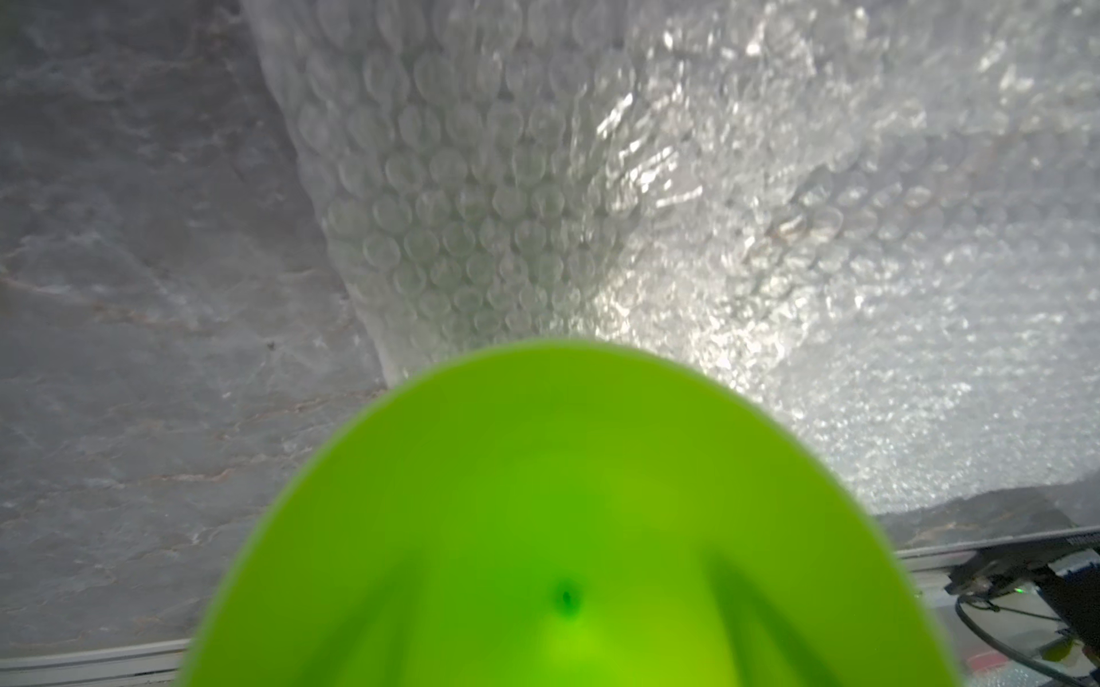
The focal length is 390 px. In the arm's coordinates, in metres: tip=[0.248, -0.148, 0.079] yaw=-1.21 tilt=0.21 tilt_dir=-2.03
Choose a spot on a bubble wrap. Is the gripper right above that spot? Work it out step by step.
Bubble wrap: pixel (788, 194)
Spot straight below the gripper: (530, 372)
Error right in the image: about 0.081 m
Error up in the image: about 0.061 m
Image right, in the arm's axes = (cos(yaw), sin(yaw)) = (cos(-1.21), sin(-1.21)) = (0.353, -0.936)
Image up, in the arm's axes = (-sin(yaw), cos(yaw)) = (0.936, 0.353)
Move = error right * image right + error up * image up = 0.081 * (0.353, -0.936) + 0.061 * (0.936, 0.353) = (0.086, -0.054) m
Goal = tip + move = (0.248, -0.148) + (0.086, -0.054) = (0.334, -0.202) m
Distance to move = sqrt(0.086^2 + (-0.054)^2) = 0.102 m
Lined up (within 0.02 m)? 0.102 >= 0.02, so no
